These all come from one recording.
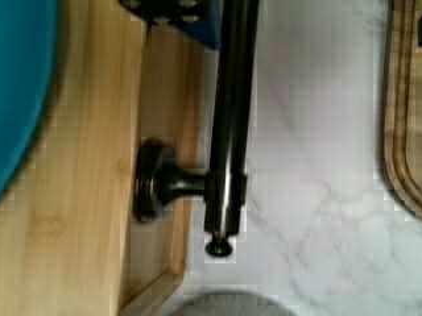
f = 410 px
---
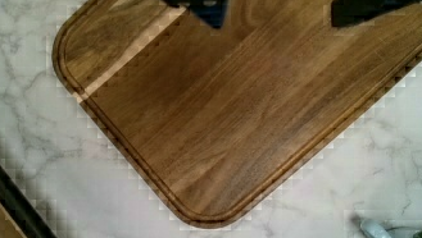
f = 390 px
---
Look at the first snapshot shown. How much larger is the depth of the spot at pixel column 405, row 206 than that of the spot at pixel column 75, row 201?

About 86 mm.

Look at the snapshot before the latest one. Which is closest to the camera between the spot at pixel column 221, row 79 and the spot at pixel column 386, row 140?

The spot at pixel column 221, row 79.

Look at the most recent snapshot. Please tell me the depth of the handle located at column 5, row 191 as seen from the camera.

About 384 mm.

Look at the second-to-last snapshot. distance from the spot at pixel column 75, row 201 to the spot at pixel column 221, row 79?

About 104 mm.

